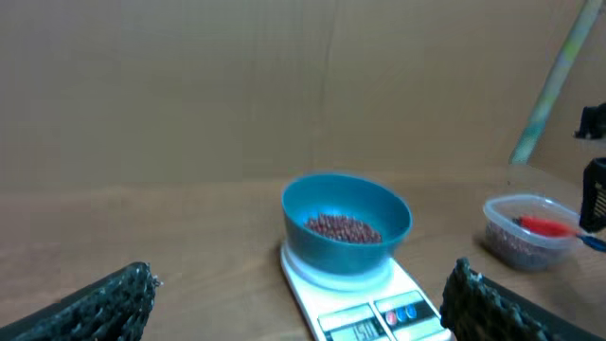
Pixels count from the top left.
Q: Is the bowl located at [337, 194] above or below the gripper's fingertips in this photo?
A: above
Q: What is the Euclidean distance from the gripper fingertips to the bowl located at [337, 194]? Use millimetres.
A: 386
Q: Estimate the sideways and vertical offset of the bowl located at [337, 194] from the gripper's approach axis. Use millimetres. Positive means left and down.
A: -51, 170
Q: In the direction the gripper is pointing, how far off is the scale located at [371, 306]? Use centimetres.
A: 17.9
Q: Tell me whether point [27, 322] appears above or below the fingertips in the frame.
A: below
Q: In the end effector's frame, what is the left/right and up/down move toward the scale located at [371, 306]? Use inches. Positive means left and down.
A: -3.1, 8.8
